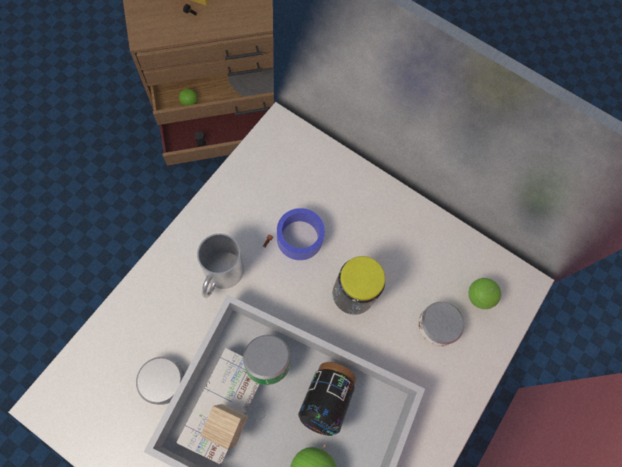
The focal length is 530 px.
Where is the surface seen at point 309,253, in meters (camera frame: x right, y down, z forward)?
(-0.002, 0.040, 1.070)

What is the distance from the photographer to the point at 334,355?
99.6 centimetres

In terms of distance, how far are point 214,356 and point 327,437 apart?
0.26 metres

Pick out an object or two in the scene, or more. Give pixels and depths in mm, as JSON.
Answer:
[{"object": "jar", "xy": [358, 285], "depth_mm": 952}, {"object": "can", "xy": [158, 380], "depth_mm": 973}]

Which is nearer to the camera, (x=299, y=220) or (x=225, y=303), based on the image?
(x=225, y=303)

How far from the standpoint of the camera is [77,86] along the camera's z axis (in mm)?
2158

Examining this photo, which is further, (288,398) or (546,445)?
(546,445)

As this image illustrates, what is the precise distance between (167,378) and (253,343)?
0.17m

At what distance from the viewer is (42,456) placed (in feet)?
5.56

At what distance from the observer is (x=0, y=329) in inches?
71.65

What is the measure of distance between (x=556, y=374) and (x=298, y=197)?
50.80 inches

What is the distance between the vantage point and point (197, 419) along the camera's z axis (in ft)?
3.07

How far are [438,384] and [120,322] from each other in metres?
0.63

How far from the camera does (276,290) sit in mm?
1078

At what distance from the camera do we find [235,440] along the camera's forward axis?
2.983 ft

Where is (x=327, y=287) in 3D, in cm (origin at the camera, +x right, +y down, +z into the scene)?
(3.4, 11.1, 108.7)

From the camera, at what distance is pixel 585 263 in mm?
1021

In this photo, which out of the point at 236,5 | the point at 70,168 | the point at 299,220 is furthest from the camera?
the point at 70,168
